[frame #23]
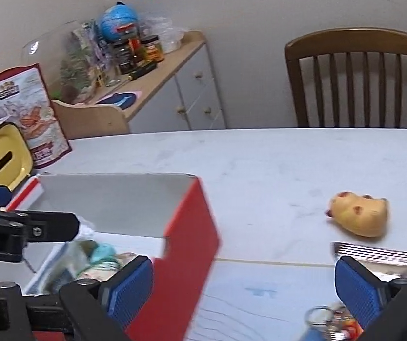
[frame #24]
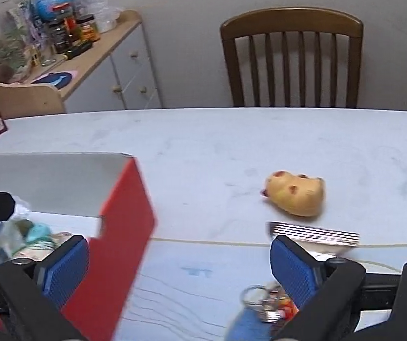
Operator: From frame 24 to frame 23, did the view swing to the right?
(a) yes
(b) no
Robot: b
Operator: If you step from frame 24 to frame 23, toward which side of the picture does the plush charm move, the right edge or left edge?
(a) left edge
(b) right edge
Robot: b
